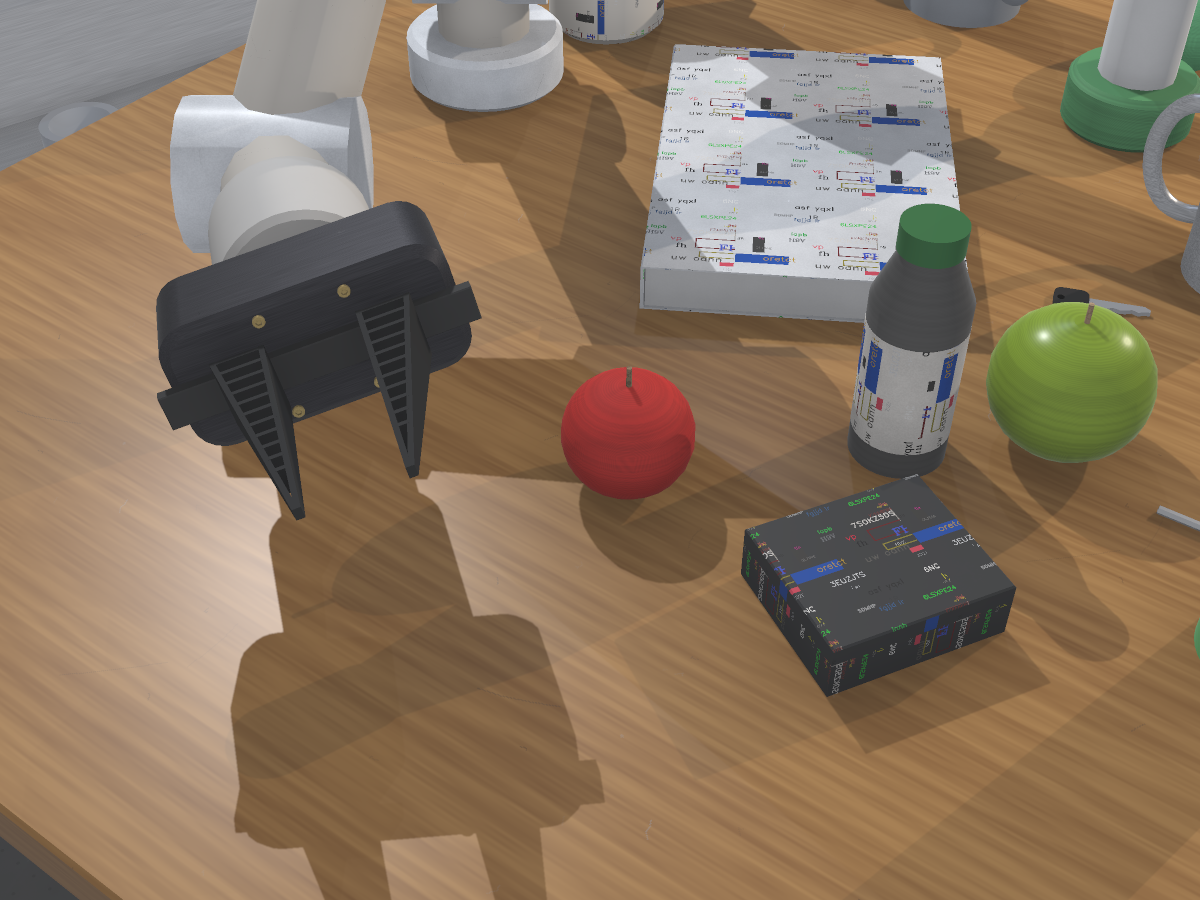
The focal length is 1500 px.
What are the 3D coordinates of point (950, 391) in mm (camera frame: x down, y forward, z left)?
(-26, 675, -157)

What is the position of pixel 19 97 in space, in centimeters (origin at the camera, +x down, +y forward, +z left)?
(-45.1, 192.5, 74.3)

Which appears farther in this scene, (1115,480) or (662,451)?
(1115,480)

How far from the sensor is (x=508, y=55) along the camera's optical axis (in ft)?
3.077

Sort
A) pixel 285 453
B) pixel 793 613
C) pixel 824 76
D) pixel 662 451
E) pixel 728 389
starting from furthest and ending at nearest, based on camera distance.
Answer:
pixel 824 76 > pixel 728 389 > pixel 662 451 > pixel 793 613 > pixel 285 453

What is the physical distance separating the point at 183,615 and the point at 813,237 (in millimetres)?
381

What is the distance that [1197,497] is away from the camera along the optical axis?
0.694 m

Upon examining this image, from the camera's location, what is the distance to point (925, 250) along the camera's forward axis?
0.628m

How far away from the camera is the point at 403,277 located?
0.575 meters

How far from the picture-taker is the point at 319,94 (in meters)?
0.711

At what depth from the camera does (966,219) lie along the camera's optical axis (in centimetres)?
63.8

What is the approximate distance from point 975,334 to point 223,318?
402 mm

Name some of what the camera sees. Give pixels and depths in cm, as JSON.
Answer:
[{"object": "bottle", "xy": [914, 346], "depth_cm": 65.2}, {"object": "key", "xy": [1085, 296], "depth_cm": 80.4}]

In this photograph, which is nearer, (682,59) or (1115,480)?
(1115,480)

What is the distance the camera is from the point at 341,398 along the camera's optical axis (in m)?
0.595

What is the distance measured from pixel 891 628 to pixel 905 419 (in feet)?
0.394

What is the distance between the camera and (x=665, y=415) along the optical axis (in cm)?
66.0

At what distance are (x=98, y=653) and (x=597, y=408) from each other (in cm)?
23.4
